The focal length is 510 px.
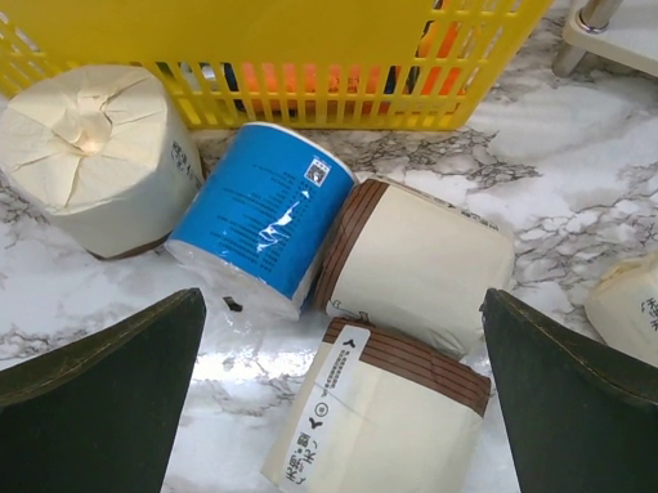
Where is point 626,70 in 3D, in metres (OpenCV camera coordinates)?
(0.302, -0.180, 0.487)

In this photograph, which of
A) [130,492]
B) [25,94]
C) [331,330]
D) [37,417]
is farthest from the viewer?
[25,94]

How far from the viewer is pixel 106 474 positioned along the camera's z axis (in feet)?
0.326

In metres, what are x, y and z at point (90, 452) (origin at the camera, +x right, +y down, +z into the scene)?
(-0.043, 0.037, 0.094)

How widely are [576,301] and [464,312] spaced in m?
0.168

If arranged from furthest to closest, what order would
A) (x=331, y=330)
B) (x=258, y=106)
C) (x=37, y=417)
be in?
(x=258, y=106) > (x=331, y=330) > (x=37, y=417)

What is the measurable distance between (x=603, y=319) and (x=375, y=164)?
0.228m

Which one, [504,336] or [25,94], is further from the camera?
[25,94]

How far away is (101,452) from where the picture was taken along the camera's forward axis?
0.319ft

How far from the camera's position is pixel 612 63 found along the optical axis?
1.607 feet

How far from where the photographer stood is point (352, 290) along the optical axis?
320 mm

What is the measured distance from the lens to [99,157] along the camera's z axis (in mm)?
334

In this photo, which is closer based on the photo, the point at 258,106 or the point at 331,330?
the point at 331,330

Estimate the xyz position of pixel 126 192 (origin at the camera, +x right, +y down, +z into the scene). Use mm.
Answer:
(-130, -35, 333)

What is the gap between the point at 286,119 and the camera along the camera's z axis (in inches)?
17.28

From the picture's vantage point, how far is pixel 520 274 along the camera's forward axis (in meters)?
0.419

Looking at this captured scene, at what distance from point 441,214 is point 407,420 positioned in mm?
128

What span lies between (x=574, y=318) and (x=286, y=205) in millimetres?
259

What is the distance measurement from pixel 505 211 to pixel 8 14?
38.7 centimetres

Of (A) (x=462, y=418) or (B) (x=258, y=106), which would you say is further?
(B) (x=258, y=106)

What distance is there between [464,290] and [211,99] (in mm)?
250

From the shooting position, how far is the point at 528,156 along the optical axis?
0.456 metres

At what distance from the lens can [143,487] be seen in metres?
0.115
